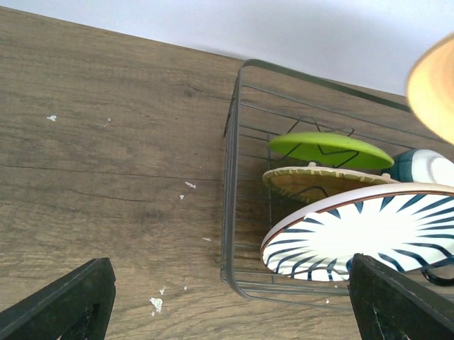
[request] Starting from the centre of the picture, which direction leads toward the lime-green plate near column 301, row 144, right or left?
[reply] Right.
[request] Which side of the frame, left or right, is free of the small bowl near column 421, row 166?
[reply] Left.
